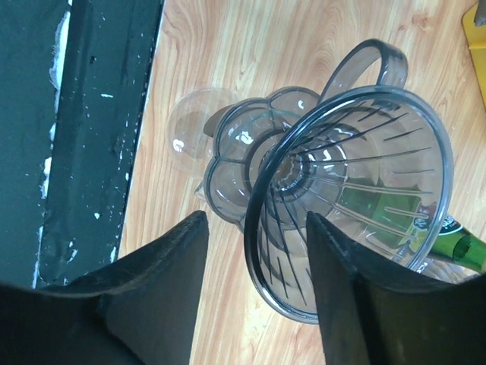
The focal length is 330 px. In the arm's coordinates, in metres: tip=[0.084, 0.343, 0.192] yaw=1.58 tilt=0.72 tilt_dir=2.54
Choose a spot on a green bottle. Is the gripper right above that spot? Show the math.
Green bottle: at (459, 249)
Spot straight below the gripper: (167, 148)
Gap right in the image ≈ 0.215 m
Gap up in the image ≈ -0.083 m
Image right, in the arm's axes = (cos(yaw), sin(yaw)) = (cos(1.58), sin(1.58)) = (-0.009, 1.000)
Image up, in the arm's axes = (-sin(yaw), cos(yaw)) = (-1.000, -0.009)
Move = gap right × image right + gap up × image up = 0.215 × (-0.009, 1.000) + (-0.083) × (-1.000, -0.009) = (0.081, 0.216) m
Goal = tip + move = (0.084, 0.343) + (0.081, 0.216) = (0.165, 0.559) m
Length of the move = √(0.081² + 0.216²) = 0.231 m
Lined up (within 0.02 m)? 0.231 ≥ 0.02, so no
